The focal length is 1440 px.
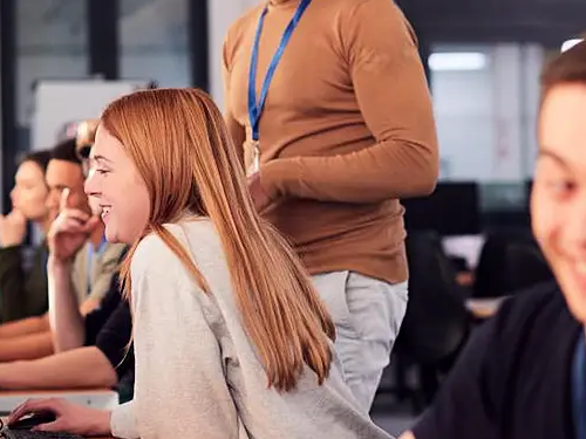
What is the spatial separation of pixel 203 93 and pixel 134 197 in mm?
218

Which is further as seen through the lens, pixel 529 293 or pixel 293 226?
pixel 293 226

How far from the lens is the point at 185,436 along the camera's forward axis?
1977 millimetres

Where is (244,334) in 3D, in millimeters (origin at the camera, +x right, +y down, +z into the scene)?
(-69, 162, 2033)

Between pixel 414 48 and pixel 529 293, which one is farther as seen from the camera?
pixel 414 48

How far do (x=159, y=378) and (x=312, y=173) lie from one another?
64 centimetres

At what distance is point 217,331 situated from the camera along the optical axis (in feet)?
6.73

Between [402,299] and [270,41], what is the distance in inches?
21.6

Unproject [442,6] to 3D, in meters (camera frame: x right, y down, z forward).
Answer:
(0.91, -1.29, 8.71)

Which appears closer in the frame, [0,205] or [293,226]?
[293,226]

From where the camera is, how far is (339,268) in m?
2.61

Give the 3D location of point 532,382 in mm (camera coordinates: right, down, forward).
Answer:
(212, 144, 1278)

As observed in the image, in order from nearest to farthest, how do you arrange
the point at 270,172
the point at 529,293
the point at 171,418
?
the point at 529,293
the point at 171,418
the point at 270,172

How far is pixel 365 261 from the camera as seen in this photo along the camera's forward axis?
2.62m

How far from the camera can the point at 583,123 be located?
3.73 ft

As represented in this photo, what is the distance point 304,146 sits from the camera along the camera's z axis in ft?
8.86

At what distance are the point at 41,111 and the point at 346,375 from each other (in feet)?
17.0

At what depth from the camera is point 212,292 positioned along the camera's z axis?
2046 millimetres

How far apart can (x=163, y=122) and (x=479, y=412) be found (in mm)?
1035

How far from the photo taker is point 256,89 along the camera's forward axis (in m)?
2.73

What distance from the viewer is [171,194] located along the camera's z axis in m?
2.20

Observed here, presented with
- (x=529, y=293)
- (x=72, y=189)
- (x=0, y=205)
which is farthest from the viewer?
(x=0, y=205)

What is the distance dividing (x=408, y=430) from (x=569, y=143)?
1.22ft
